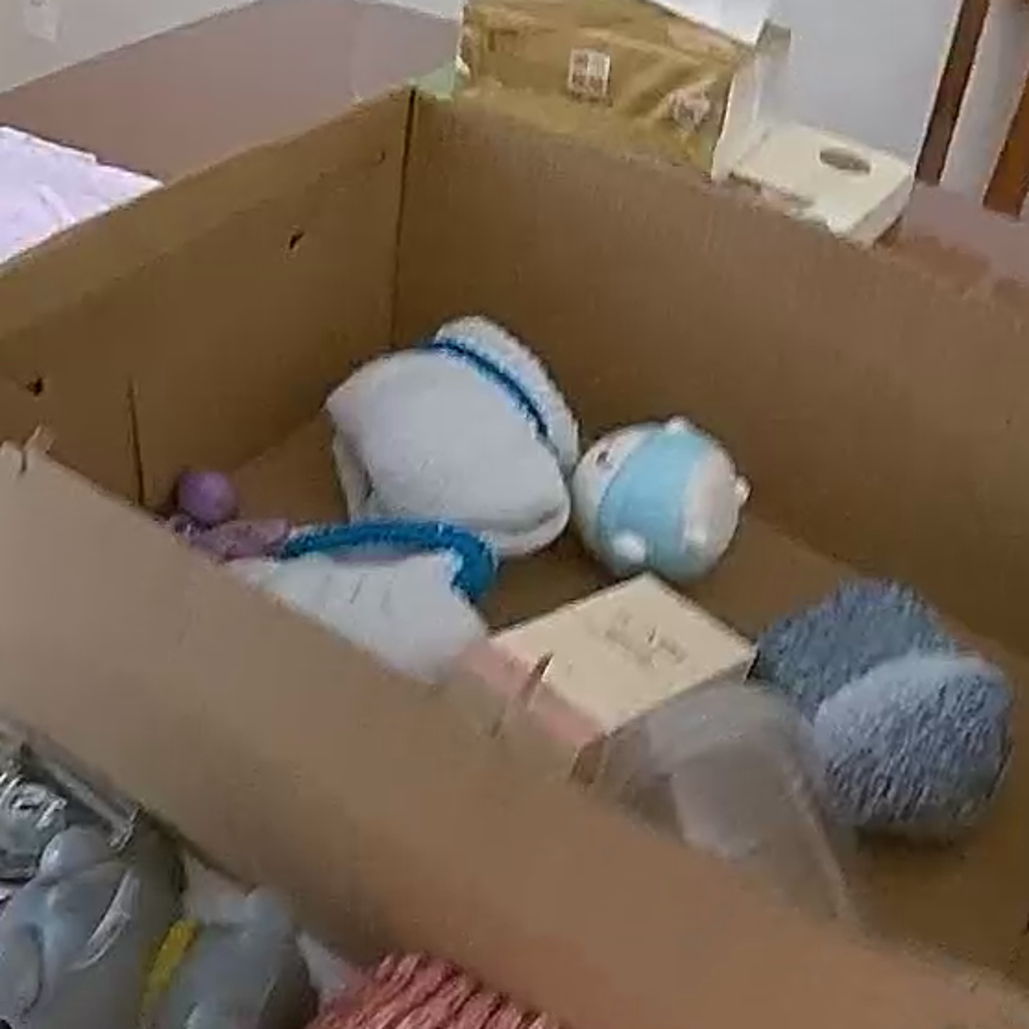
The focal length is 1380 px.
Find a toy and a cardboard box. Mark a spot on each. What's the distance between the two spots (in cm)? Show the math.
Toy: at (664, 494), depth ≈ 37.5 cm
Cardboard box: at (919, 436), depth ≈ 38.0 cm
Gap in the image plane ≈ 7.9 cm
Depth gap = 38.0 - 37.5 = 0.5 cm
Straight-line distance = sqrt(gap in the image plane^2 + depth gap^2) = sqrt(7.9^2 + 0.5^2) = 7.9 cm
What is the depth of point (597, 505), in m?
0.38
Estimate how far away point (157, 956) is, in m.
0.27
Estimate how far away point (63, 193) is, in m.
0.54
